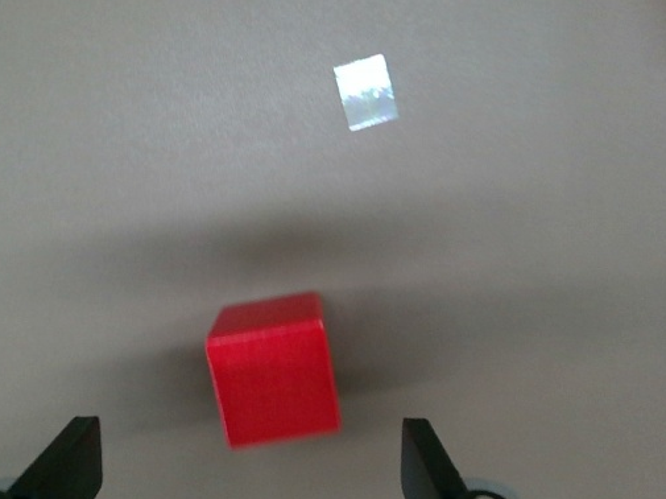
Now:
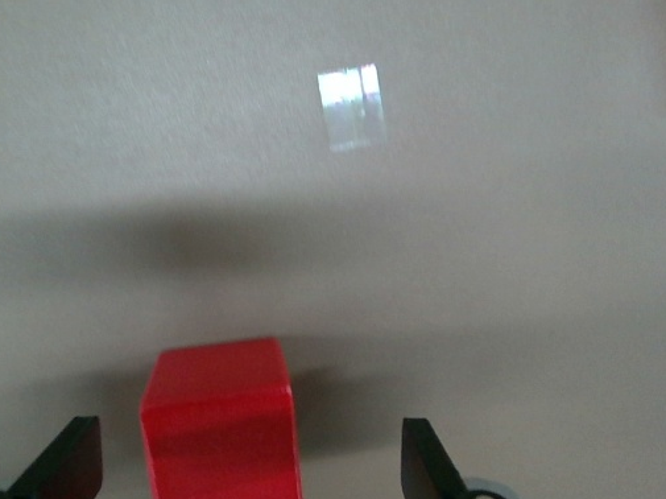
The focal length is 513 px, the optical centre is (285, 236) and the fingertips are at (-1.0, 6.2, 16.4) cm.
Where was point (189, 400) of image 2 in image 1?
[242, 335]
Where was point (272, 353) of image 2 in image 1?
[312, 300]
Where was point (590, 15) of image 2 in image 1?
out of view
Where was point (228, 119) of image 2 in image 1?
[263, 112]
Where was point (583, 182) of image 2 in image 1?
[585, 138]
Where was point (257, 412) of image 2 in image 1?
[297, 343]
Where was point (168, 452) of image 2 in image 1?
[228, 376]
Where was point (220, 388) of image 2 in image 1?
[267, 326]
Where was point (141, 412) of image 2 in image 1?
[207, 347]
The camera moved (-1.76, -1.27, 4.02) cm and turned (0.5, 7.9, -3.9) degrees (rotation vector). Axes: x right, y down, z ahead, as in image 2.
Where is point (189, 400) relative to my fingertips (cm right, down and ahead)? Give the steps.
Match in image 1: (242, 335)
Lens distortion: small
With the camera's turn undone = (242, 335) rotated by (-0.5, -7.9, 3.9) degrees = (162, 336)
Shift in y = 336 − 400 = -64 px
Pixels from centre = 336 − 236 = 100 px
Depth = (focal length × move down − pixels from centre × move ahead) ÷ shift = (513 × (-1.27) − 100 × 4.02) ÷ (-64) = (-651.51 − 402) ÷ (-64) = -1053.51 ÷ (-64) = 16.5 cm
Right of the camera = (x − centre x) × depth ÷ focal length = (189 − 285) × 16.5 ÷ 513 = -3.1 cm
Down from the camera = (y − centre y) × depth ÷ focal length = (400 − 236) × 16.5 ÷ 513 = 5.3 cm
From the fingertips = (right, down, depth) − fingertips = (-3.1, 5.3, 16.5) − (-1.0, 6.2, 16.4) = (-2.1, -0.9, 0.1) cm
Between the fingers? maybe
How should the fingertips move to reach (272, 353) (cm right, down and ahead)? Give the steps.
Match in image 1: (312, 300)
Lens distortion: small
With the camera's turn undone = (312, 300) rotated by (-0.5, -7.9, 3.9) degrees = (237, 304)
Shift in y = 304 − 353 = -49 px
Pixels from centre = 304 − 236 = 68 px
Depth = (focal length × move down − pixels from centre × move ahead) ÷ shift = (513 × (-1.27) − 68 × 4.02) ÷ (-49) = (-651.51 − 273.36) ÷ (-49) = -924.87 ÷ (-49) = 18.9 cm
Right of the camera = (x − centre x) × depth ÷ focal length = (272 − 285) × 18.9 ÷ 513 = -0.5 cm
Down from the camera = (y − centre y) × depth ÷ focal length = (353 − 236) × 18.9 ÷ 513 = 4.3 cm
From the fingertips = (right, down, depth) − fingertips = (-0.5, 4.3, 18.9) − (-1.0, 6.2, 16.4) = (0.5, -1.9, 2.5) cm
Between the fingers? no
